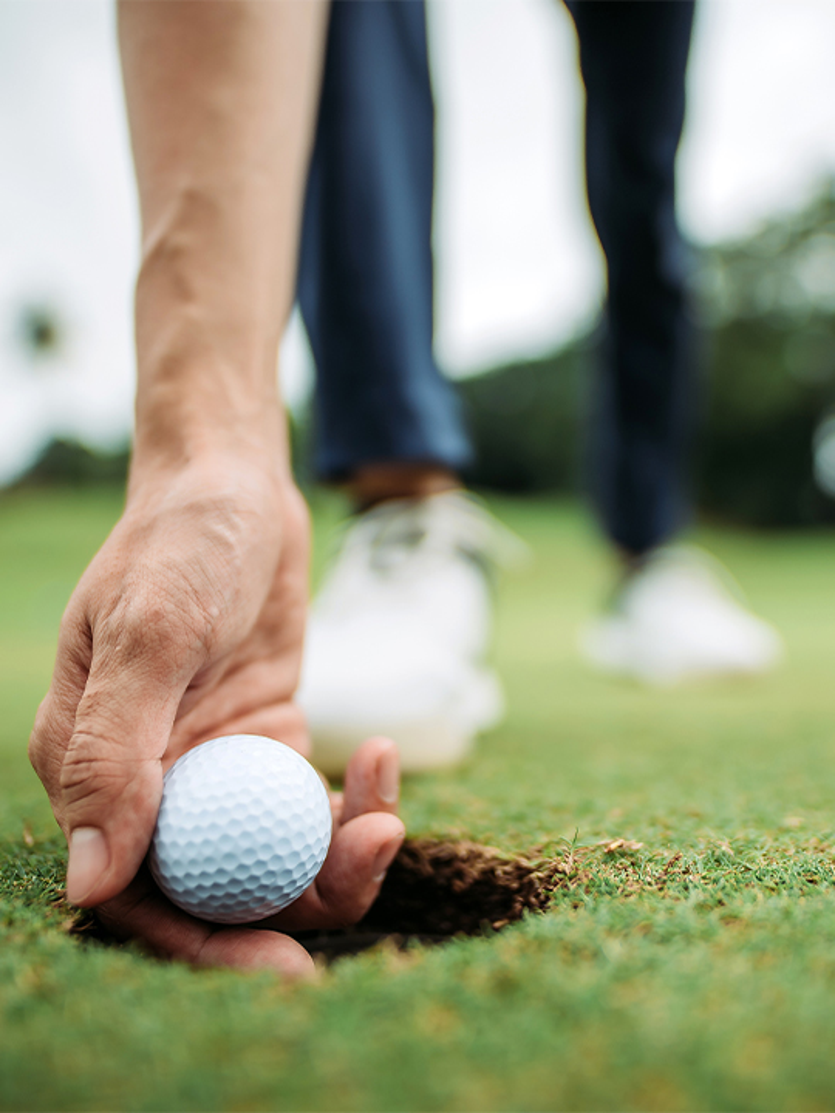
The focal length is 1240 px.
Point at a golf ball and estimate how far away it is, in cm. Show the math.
Pixel: (240, 829)
Edges: (192, 914), (285, 745)
Span in the image = √((285 − 192)² + (914 − 745)²) = 193 px
Physical span ≈ 4.8 cm
Distance from the camera = focal length × physical span / span in the image = 1240 × 4.8 / 193 = 30.8 cm
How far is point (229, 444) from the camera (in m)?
0.347
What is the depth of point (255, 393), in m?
0.362
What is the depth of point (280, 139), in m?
0.366
